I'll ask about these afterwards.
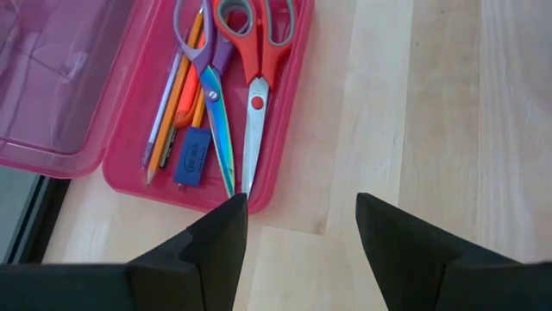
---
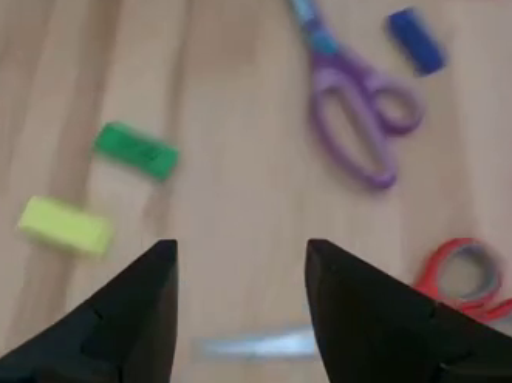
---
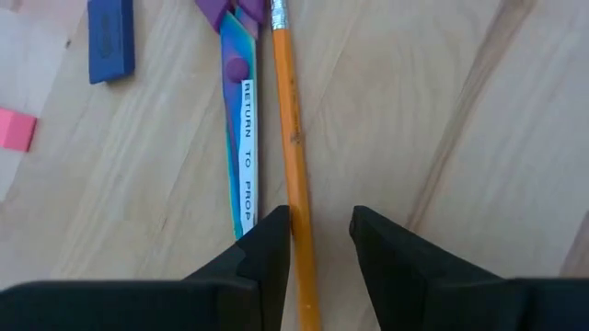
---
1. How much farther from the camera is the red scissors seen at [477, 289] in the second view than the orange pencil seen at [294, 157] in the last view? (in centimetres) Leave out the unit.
17.2
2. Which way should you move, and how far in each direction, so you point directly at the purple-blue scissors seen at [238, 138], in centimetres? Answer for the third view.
3.3 to the left / 2.6 up
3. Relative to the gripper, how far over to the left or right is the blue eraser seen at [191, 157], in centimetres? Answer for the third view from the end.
8.2 to the left
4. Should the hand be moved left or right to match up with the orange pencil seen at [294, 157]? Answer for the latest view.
left
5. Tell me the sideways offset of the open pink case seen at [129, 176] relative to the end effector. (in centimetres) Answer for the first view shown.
13.2 to the left
